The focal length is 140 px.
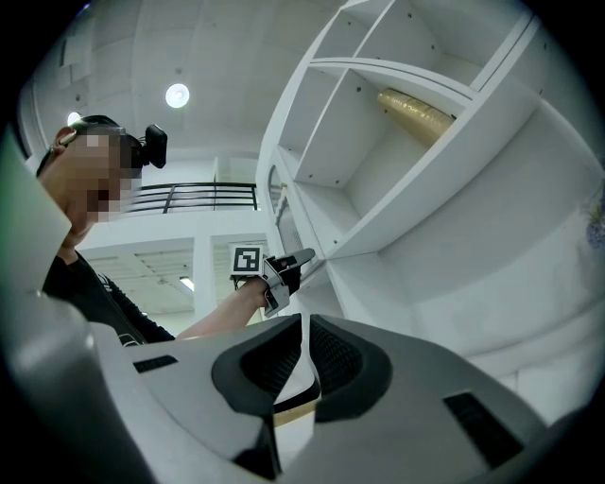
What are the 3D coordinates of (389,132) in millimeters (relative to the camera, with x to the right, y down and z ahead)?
(294, -377, 376)

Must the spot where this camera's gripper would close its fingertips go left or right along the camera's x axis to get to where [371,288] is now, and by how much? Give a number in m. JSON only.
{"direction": "right", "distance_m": 0.201}

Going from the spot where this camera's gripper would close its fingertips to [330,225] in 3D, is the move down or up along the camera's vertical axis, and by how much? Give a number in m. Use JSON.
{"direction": "up", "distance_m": 0.106}

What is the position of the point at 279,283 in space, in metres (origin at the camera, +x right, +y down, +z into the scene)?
(-0.053, 0.087, 0.292)

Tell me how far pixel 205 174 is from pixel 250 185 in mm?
1361

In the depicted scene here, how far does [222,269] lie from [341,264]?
335.3 centimetres

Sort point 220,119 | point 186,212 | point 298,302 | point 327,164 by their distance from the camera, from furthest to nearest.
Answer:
point 220,119 > point 186,212 > point 298,302 > point 327,164

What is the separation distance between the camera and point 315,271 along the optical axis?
0.42 m

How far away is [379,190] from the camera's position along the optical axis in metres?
0.46

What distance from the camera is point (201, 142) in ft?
9.43

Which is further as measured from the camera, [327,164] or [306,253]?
[327,164]

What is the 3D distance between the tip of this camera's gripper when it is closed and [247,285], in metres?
0.22

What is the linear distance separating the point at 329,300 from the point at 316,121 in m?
0.86

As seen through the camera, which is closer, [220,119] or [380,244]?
[380,244]

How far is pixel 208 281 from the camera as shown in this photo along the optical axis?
4.834ft

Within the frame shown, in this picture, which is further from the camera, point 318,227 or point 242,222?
point 242,222

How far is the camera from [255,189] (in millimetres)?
2767

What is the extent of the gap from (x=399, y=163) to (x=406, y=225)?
8.66 inches

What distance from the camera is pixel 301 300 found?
560mm

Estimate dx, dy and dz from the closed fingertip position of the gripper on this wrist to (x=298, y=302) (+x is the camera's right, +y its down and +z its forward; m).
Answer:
(-0.018, 0.191, 0.447)

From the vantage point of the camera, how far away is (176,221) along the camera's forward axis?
160.6 centimetres

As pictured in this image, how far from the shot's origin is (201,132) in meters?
2.85

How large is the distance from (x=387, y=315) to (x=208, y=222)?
7.289ft

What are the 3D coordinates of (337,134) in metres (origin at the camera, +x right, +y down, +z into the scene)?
(0.103, -0.341, 0.385)

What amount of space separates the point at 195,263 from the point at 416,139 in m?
2.14

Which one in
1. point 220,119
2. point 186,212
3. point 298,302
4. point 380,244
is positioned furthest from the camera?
point 220,119

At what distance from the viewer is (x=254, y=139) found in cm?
362.5
